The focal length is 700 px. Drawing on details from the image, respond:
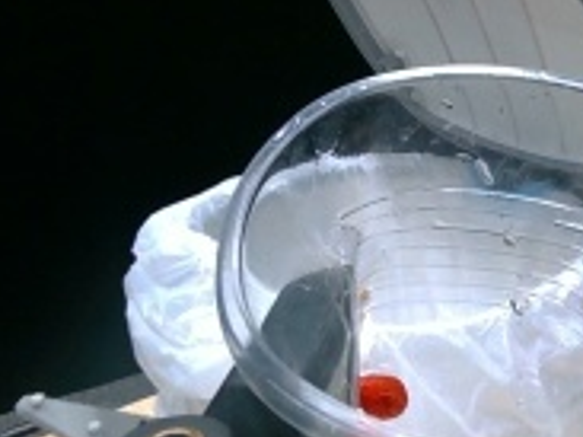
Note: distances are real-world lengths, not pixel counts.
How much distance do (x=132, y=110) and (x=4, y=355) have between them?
494 millimetres

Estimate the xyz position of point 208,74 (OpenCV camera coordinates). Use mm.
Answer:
(-142, -260, 1347)

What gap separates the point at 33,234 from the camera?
1290 millimetres

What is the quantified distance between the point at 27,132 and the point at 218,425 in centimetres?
123.3

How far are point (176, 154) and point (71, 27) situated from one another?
0.908 feet

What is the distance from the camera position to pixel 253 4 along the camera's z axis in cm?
134.5

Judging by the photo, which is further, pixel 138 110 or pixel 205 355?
pixel 138 110

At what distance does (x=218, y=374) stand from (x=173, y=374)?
3.0cm

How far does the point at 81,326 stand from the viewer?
1.39 meters

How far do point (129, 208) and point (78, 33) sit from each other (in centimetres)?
31.3

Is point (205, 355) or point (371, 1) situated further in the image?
point (371, 1)

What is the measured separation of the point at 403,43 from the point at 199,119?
0.99 meters

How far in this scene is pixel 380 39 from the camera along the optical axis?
42.0cm

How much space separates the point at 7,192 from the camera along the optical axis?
1249 millimetres

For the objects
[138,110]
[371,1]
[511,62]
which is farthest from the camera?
[138,110]

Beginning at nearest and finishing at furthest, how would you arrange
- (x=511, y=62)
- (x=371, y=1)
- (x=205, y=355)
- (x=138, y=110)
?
1. (x=205, y=355)
2. (x=511, y=62)
3. (x=371, y=1)
4. (x=138, y=110)

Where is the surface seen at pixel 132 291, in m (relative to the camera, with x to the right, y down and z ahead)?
(-0.074, 0.036, 0.354)

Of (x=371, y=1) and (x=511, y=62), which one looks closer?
(x=511, y=62)

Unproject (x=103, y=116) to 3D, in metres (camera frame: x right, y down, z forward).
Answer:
(-0.307, -0.170, 1.282)

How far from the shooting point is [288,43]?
4.599ft

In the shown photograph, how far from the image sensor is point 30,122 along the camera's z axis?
1.23 metres

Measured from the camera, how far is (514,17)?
323mm

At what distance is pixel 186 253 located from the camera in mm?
321
